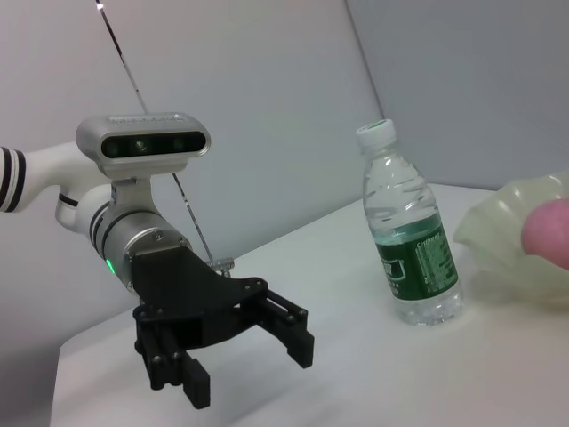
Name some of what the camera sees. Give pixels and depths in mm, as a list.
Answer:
- fruit plate [498,241]: 508 mm
- bottle [409,241]: 442 mm
- peach [547,233]: 450 mm

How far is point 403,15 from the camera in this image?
74.0 centimetres

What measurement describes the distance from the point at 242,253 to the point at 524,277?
1.799 feet

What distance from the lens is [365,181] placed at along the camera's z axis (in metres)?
0.456

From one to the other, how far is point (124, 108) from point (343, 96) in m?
0.342

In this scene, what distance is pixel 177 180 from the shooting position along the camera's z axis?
2.762 feet

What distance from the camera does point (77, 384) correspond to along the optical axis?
2.016 ft

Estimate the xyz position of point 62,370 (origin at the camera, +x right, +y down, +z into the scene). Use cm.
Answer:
(-28.0, 19.1, 66.9)

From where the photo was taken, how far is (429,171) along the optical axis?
2.785ft

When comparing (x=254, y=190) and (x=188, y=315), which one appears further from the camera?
(x=254, y=190)

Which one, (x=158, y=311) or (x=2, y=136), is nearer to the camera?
(x=158, y=311)

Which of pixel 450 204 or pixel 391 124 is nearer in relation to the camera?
pixel 391 124

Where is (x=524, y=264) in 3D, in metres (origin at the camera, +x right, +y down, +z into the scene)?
(0.175, 0.037, 0.405)

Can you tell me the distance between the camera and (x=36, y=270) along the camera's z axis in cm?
75.9

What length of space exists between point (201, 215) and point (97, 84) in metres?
0.246

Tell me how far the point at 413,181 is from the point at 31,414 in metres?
0.662

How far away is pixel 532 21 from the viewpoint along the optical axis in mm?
559

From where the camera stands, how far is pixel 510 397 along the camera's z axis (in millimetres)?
356
